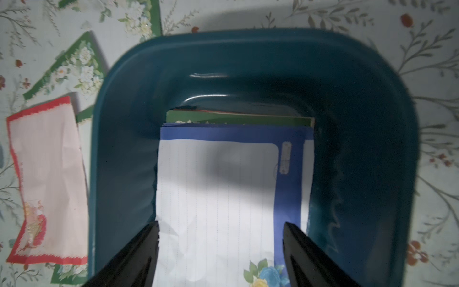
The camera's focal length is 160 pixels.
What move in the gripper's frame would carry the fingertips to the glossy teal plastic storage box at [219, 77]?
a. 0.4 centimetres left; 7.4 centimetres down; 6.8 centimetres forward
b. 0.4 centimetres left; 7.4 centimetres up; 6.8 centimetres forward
b.
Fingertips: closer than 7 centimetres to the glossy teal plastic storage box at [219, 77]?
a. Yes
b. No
b.
